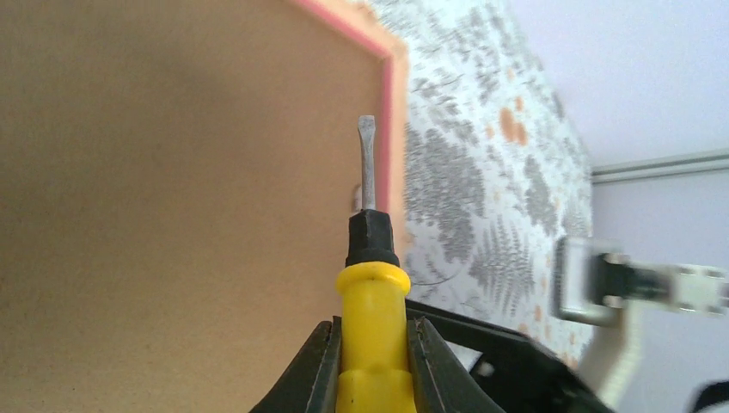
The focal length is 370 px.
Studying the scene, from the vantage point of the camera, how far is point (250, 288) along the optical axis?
0.529 ft

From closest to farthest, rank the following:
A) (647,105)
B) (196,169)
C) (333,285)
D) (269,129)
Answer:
1. (196,169)
2. (269,129)
3. (333,285)
4. (647,105)

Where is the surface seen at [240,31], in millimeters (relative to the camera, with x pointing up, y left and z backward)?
(79, 58, -169)

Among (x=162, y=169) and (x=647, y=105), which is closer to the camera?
(x=162, y=169)

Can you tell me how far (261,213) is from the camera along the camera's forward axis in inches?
6.62

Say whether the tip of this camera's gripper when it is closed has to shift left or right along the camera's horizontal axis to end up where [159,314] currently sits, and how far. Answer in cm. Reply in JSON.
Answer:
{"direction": "left", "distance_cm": 7.7}

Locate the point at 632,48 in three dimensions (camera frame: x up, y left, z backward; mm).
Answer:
(201, -342, -473)

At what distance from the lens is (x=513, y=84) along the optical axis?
1.458 feet

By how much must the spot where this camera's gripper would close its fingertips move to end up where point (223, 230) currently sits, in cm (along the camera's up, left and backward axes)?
(2.4, 6.1, -5.9)

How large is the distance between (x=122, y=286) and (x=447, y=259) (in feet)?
0.745

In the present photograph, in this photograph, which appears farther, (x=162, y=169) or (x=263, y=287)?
(x=263, y=287)

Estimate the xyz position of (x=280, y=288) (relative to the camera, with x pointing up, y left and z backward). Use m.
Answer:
(-0.039, 0.040, -0.172)

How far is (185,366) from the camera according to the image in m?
0.139

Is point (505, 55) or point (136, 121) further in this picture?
point (505, 55)

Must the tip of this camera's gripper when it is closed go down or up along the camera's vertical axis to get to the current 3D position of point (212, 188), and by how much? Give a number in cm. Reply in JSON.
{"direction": "up", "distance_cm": 4.1}

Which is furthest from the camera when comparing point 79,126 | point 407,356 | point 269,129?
point 269,129

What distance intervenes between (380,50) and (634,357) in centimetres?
20.9

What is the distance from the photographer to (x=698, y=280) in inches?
5.88

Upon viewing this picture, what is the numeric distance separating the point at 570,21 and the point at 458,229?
33.7 centimetres

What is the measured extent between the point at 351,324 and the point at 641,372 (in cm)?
69.3

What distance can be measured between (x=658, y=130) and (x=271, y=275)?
2.286 feet

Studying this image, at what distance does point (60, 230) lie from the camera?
116 mm

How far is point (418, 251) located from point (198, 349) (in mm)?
165

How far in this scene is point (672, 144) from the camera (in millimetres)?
627

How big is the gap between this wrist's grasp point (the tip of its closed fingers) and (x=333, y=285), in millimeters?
102

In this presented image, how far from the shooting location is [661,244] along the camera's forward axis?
62.8cm

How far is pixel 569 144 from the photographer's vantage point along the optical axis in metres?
0.609
